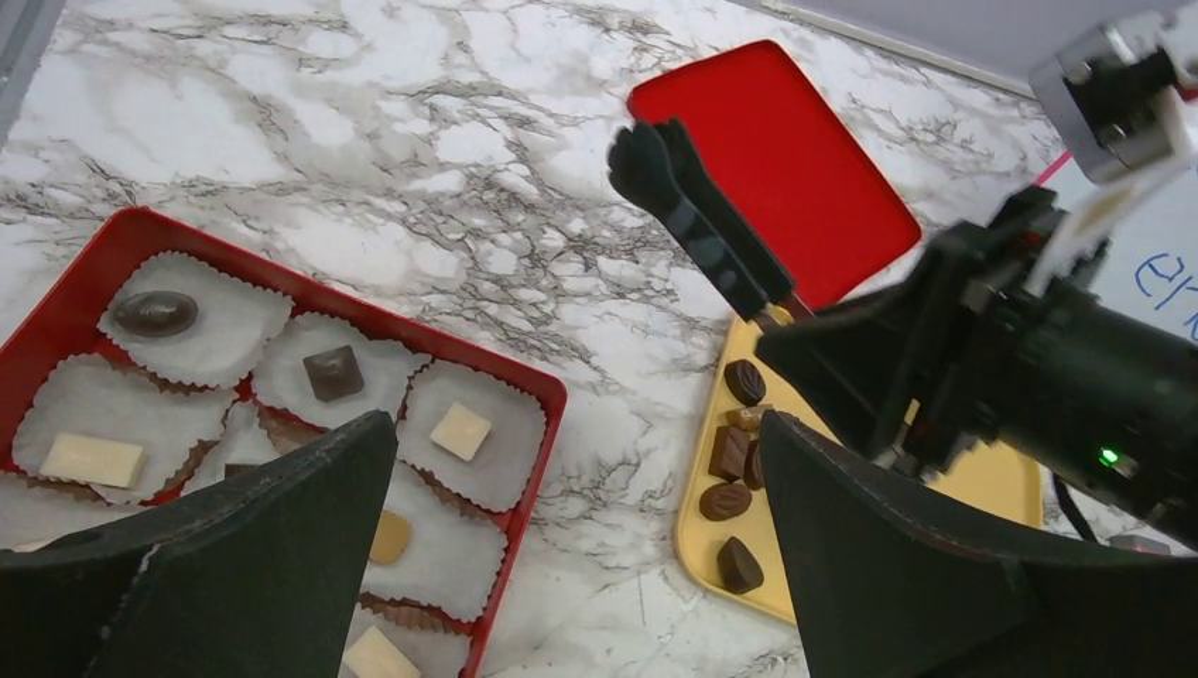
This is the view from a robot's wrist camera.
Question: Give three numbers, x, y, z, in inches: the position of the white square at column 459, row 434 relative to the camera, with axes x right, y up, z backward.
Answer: (-3.3, -2.0, -14.1)

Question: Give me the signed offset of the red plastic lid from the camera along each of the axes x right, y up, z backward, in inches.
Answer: (6.9, 6.1, -22.0)

